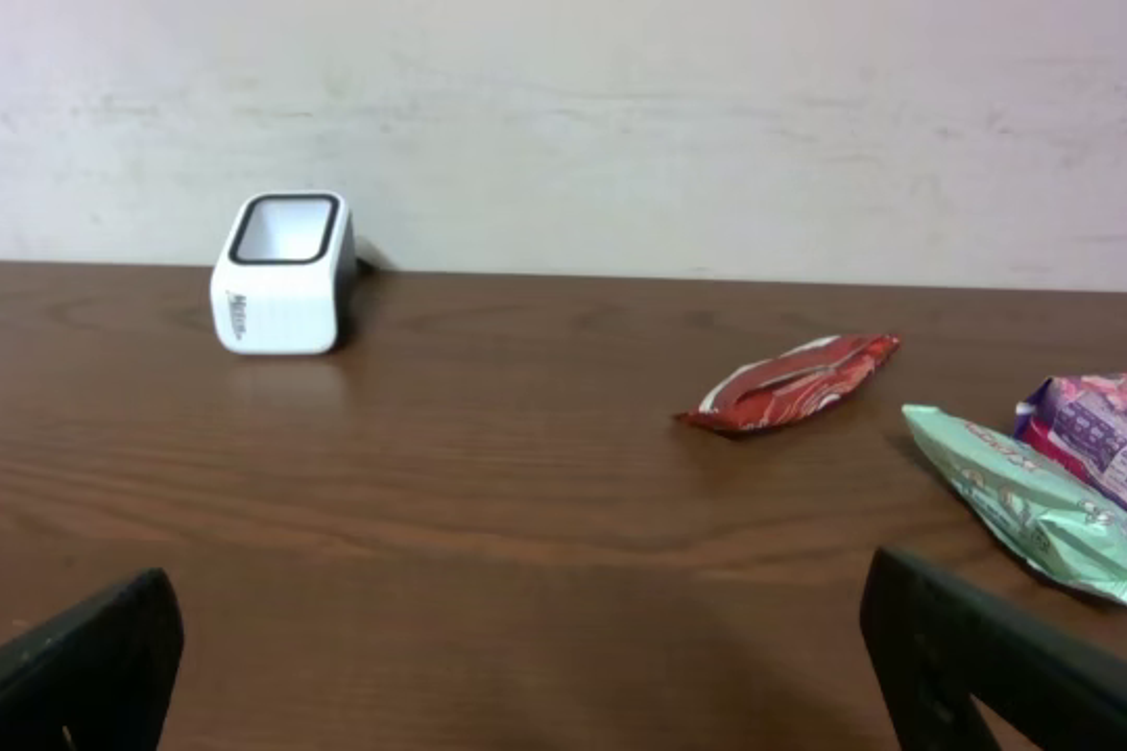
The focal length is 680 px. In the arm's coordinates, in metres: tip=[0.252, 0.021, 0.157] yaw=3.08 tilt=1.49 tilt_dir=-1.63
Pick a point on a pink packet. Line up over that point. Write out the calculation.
Pink packet: pixel (1119, 443)
Going straight down, the gripper lands: below the picture
Error right in the picture ≈ 0.298 m
Error up in the picture ≈ 0.207 m
Picture right, in the arm's axes = (cos(yaw), sin(yaw)) = (cos(3.08), sin(3.08)) = (-0.998, 0.062)
Picture up, in the arm's axes = (-sin(yaw), cos(yaw)) = (-0.062, -0.998)
Move = error right × picture right + error up × picture up = 0.298 × (-0.998, 0.062) + 0.207 × (-0.062, -0.998) = (-0.310, -0.188) m
New position = tip + move = (0.252, 0.021) + (-0.310, -0.188) = (-0.058, -0.167) m
Distance to move = √((-0.310)² + (-0.188)²) = 0.363 m
Lined up before the move (within 0.02 m)? 0.363 ≥ 0.02, so no
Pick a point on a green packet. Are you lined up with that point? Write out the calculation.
Green packet: pixel (1032, 507)
Going straight down, the gripper lands: below the picture
Error right in the picture ≈ 0.225 m
Error up in the picture ≈ 0.161 m
Picture right, in the arm's axes = (cos(yaw), sin(yaw)) = (cos(3.08), sin(3.08)) = (-0.998, 0.062)
Picture up, in the arm's axes = (-sin(yaw), cos(yaw)) = (-0.062, -0.998)
Move = error right × picture right + error up × picture up = 0.225 × (-0.998, 0.062) + 0.161 × (-0.062, -0.998) = (-0.235, -0.147) m
New position = tip + move = (0.252, 0.021) + (-0.235, -0.147) = (0.017, -0.126) m
Distance to move = √((-0.235)² + (-0.147)²) = 0.277 m
Lined up (within 0.02 m)? 0.277 ≥ 0.02, so no
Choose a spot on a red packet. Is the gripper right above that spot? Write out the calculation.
Red packet: pixel (789, 384)
Going straight down, the gripper lands: below the picture
Error right in the picture ≈ 0.166 m
Error up in the picture ≈ 0.287 m
Picture right, in the arm's axes = (cos(yaw), sin(yaw)) = (cos(3.08), sin(3.08)) = (-0.998, 0.062)
Picture up, in the arm's axes = (-sin(yaw), cos(yaw)) = (-0.062, -0.998)
Move = error right × picture right + error up × picture up = 0.166 × (-0.998, 0.062) + 0.287 × (-0.062, -0.998) = (-0.183, -0.276) m
New position = tip + move = (0.252, 0.021) + (-0.183, -0.276) = (0.069, -0.255) m
Distance to move = √((-0.183)² + (-0.276)²) = 0.331 m
Lined up (within 0.02 m)? 0.331 ≥ 0.02, so no
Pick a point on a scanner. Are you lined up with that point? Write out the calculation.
Scanner: pixel (282, 272)
Going straight down, the gripper lands: below the picture
Error right in the picture ≈ -0.158 m
Error up in the picture ≈ 0.376 m
Picture right, in the arm's axes = (cos(yaw), sin(yaw)) = (cos(3.08), sin(3.08)) = (-0.998, 0.062)
Picture up, in the arm's axes = (-sin(yaw), cos(yaw)) = (-0.062, -0.998)
Move = error right × picture right + error up × picture up = -0.158 × (-0.998, 0.062) + 0.376 × (-0.062, -0.998) = (0.134, -0.385) m
New position = tip + move = (0.252, 0.021) + (0.134, -0.385) = (0.386, -0.364) m
Distance to move = √(0.134² + (-0.385)²) = 0.408 m
Lined up (within 0.02 m)? 0.408 ≥ 0.02, so no
